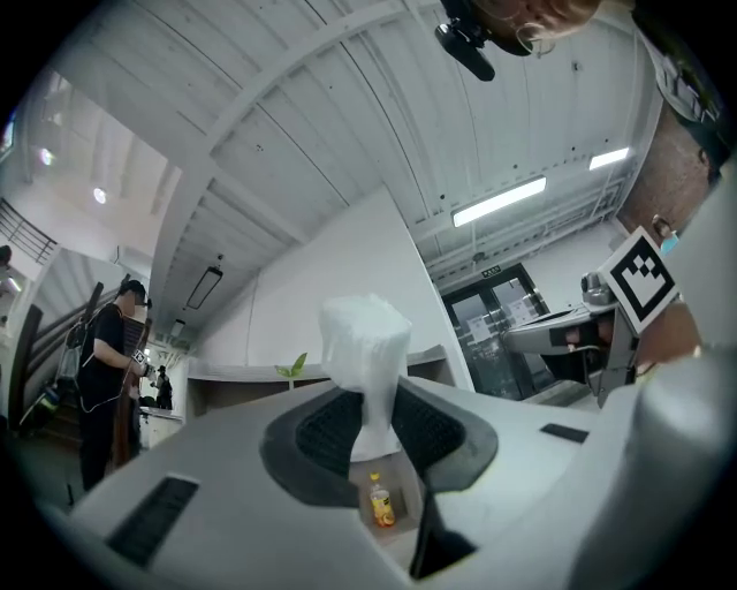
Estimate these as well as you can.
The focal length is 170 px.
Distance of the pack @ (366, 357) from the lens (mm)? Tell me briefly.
From the lens, the pack @ (366, 357) is about 92 millimeters away.

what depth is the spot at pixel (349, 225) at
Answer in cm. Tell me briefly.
Measured from the camera, the spot at pixel (349, 225) is 151.0 centimeters away.

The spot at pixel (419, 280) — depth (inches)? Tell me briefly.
From where the picture was taken, the spot at pixel (419, 280) is about 38.1 inches away.

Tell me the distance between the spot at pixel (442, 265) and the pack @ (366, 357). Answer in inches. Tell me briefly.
The 3D distance between the spot at pixel (442, 265) and the pack @ (366, 357) comes to 109.9 inches.

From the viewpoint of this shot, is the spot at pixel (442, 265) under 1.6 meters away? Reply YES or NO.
NO

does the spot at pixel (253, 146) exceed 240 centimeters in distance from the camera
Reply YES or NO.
NO

